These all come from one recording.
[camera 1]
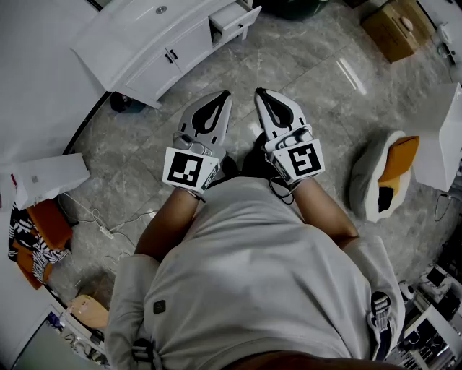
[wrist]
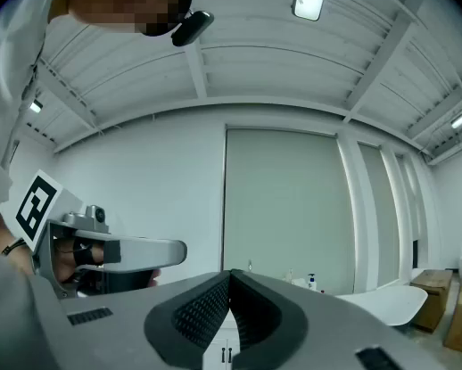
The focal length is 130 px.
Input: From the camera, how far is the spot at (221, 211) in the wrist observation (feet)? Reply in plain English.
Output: It's roughly 4.2 feet from the lens.
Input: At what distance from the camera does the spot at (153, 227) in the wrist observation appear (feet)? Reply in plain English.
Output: Close to 3.8 feet.
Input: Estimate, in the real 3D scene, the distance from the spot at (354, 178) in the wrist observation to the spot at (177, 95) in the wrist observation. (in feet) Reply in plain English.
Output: Roughly 7.9 feet in a straight line.
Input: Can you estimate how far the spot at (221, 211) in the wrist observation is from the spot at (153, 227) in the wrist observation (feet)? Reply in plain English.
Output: Just about 2.3 feet.
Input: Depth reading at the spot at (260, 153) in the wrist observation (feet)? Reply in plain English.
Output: Around 5.2 feet.
